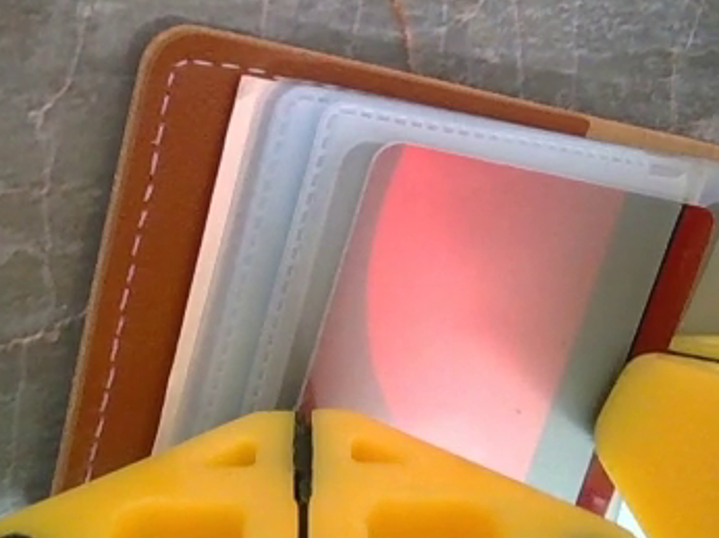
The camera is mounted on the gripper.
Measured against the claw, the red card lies right.
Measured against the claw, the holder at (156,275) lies left.
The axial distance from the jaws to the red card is 0.6 inches.
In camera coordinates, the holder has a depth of 3.4 inches.
